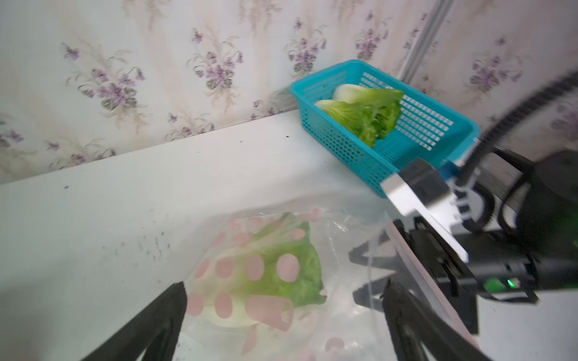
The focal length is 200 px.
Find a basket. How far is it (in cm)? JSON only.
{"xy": [432, 134], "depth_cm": 49.1}
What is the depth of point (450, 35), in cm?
61.6
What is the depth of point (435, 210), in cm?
18.4
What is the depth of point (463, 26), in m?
0.585
